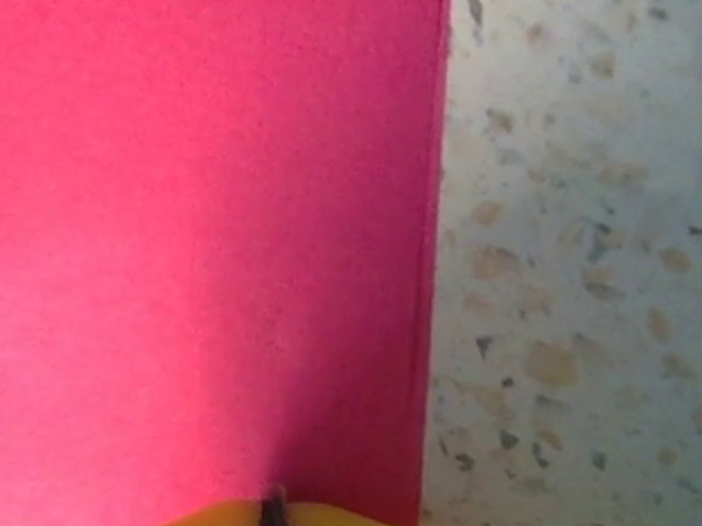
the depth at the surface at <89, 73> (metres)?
0.082 metres or so.
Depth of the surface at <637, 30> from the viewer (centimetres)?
Around 7.0 centimetres.
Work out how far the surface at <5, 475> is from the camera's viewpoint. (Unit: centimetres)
Close to 9.9 centimetres.
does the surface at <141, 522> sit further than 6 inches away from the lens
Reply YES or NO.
NO
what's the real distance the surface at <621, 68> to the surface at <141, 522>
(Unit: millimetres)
Looks like 68 millimetres.
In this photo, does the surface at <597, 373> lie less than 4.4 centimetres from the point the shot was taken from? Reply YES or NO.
NO
